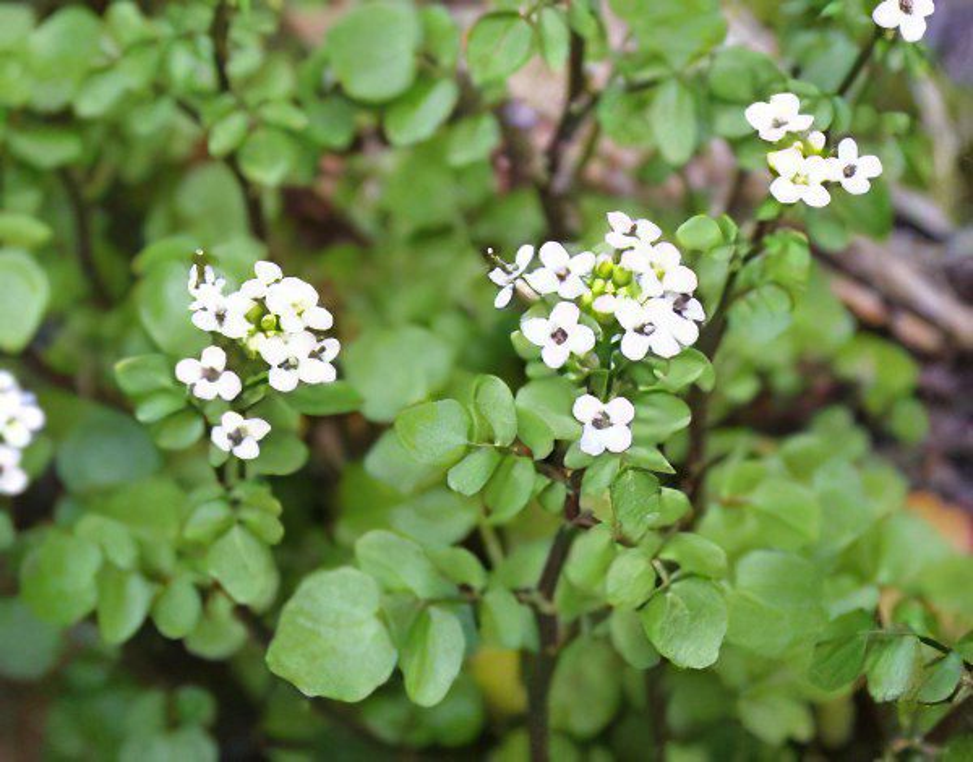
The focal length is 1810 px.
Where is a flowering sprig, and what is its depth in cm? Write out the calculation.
Location: (607, 313)
Opposite edges: (591, 453), (617, 213)
Span in the image = √((617 − 591)² + (453 − 213)²) = 241 px
True span ≈ 2.6 cm
Depth = focal length × true span ÷ span in the image = 1810 × 2.6 ÷ 241 = 19.5 cm
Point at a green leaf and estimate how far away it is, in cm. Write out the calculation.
Location: (333, 637)
Opposite edges: (333, 697), (334, 569)
Span in the image = √((334 − 333)² + (697 − 569)²) = 128 px
True span ≈ 1.5 cm
Depth = focal length × true span ÷ span in the image = 1810 × 1.5 ÷ 128 = 21.2 cm
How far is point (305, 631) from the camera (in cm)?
21.7
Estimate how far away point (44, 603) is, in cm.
23.8
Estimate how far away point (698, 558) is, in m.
0.21
